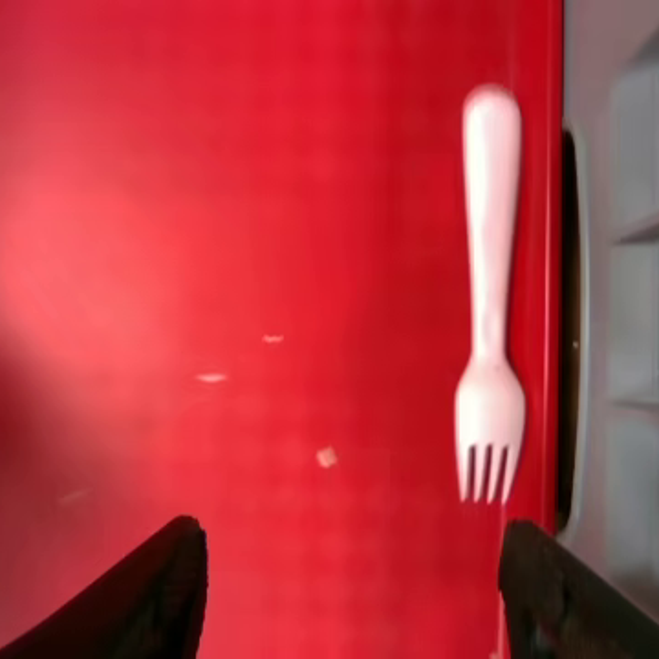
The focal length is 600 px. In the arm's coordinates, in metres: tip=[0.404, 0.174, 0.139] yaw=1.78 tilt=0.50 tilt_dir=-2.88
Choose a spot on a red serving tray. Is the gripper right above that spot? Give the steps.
Red serving tray: at (138, 275)
Going straight down, the gripper lands at: (362, 440)
Offset right in the picture ~ -0.091 m
Offset up in the picture ~ 0.066 m
Picture right, in the arm's axes = (cos(yaw), sin(yaw)) = (cos(1.78), sin(1.78)) = (-0.208, 0.978)
Picture up, in the arm's axes = (-sin(yaw), cos(yaw)) = (-0.978, -0.208)
Move = offset right * picture right + offset up * picture up = -0.091 * (-0.208, 0.978) + 0.066 * (-0.978, -0.208) = (-0.046, -0.103) m
Target = tip + move = (0.404, 0.174) + (-0.046, -0.103) = (0.358, 0.071) m
Distance to move = sqrt((-0.046)**2 + (-0.103)**2) = 0.113 m
Lined up (within 0.02 m)? 0.113 >= 0.02, so no
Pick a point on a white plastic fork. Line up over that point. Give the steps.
White plastic fork: at (491, 291)
Going straight down, the gripper lands at: (362, 440)
Offset right in the picture ~ 0.050 m
Offset up in the picture ~ 0.058 m
Picture right, in the arm's axes = (cos(yaw), sin(yaw)) = (cos(1.78), sin(1.78)) = (-0.208, 0.978)
Picture up, in the arm's axes = (-sin(yaw), cos(yaw)) = (-0.978, -0.208)
Move = offset right * picture right + offset up * picture up = 0.050 * (-0.208, 0.978) + 0.058 * (-0.978, -0.208) = (-0.067, 0.037) m
Target = tip + move = (0.404, 0.174) + (-0.067, 0.037) = (0.337, 0.211) m
Distance to move = sqrt((-0.067)**2 + 0.037**2) = 0.077 m
Lined up before the move (within 0.02 m)? 0.077 >= 0.02, so no
